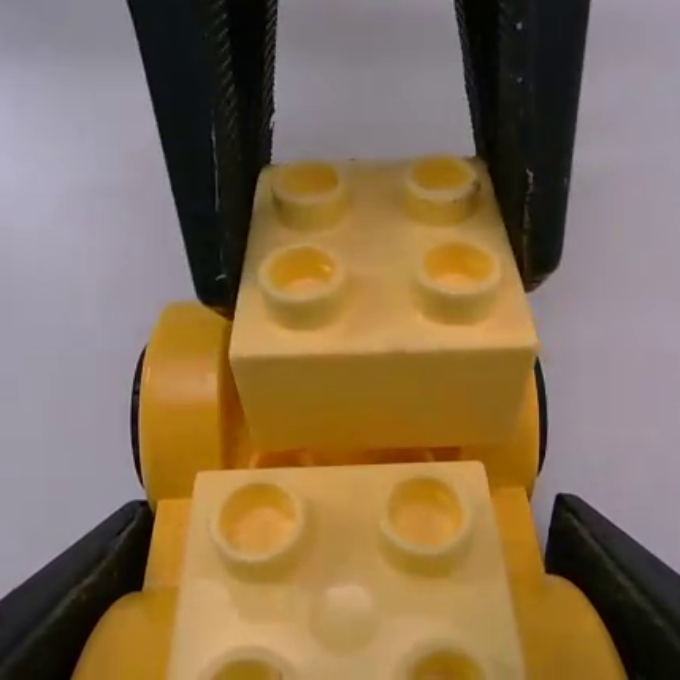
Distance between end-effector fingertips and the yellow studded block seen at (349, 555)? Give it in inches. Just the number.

1.5

